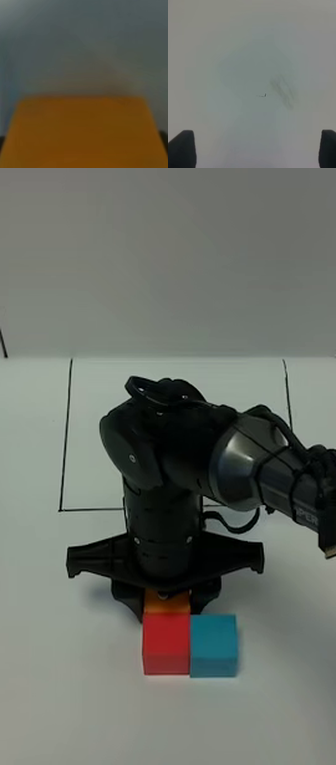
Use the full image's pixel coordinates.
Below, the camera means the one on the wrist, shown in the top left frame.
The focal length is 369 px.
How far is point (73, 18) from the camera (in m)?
0.107
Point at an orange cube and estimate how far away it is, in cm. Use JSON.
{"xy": [82, 147], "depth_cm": 9.7}
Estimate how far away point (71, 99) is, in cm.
11.6
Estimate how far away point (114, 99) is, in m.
0.116
